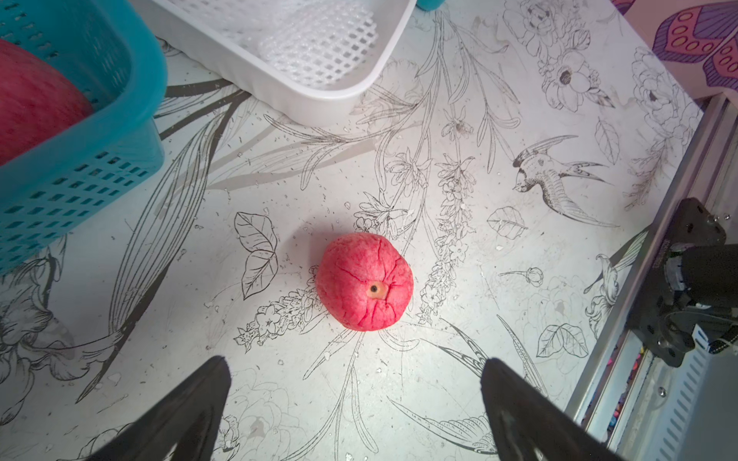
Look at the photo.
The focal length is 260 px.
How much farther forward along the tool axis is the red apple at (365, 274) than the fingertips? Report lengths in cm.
7.3cm
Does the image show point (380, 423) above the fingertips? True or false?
False
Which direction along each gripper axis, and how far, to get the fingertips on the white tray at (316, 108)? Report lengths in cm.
Left: 2.9cm / up: 7.5cm / forward: 14.2cm
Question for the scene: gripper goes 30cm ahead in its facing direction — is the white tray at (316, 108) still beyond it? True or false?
False
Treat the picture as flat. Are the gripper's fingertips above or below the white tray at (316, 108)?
Below
